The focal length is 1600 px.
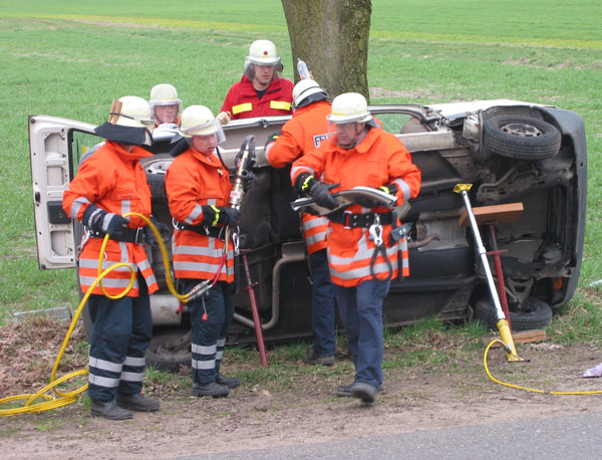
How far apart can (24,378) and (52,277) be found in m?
5.33

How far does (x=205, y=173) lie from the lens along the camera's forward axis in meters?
10.2

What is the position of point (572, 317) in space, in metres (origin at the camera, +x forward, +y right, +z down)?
(13.04, 2.21, 0.72)

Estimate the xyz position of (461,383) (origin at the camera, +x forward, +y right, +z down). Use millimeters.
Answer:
(10444, 1046, 1000)

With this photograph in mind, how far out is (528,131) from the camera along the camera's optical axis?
1175cm

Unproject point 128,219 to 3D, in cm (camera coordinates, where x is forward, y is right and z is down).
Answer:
(949, -102, -6)

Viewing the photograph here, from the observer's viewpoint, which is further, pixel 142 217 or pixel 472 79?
pixel 472 79

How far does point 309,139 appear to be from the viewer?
11.0 m

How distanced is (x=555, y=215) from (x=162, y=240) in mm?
3626

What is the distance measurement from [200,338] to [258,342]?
1299 millimetres

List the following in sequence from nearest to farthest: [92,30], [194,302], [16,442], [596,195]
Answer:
[16,442] → [194,302] → [596,195] → [92,30]

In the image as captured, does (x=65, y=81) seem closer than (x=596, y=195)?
No

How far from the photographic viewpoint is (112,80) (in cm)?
4550

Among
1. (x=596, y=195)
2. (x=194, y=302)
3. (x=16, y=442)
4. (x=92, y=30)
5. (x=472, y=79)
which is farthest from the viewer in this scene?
(x=92, y=30)

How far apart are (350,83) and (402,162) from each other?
5.41 metres

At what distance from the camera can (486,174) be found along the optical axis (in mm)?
11999

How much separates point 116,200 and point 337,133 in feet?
4.62

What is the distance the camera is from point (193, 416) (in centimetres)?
968

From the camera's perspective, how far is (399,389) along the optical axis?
10.4 m

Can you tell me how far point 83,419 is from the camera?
9.60 m

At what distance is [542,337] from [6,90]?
33.0 m

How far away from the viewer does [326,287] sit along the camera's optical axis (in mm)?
11426

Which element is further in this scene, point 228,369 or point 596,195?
point 596,195
